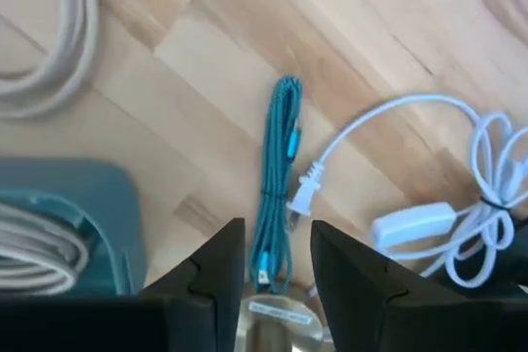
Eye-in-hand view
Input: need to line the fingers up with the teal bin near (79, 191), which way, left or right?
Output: Left
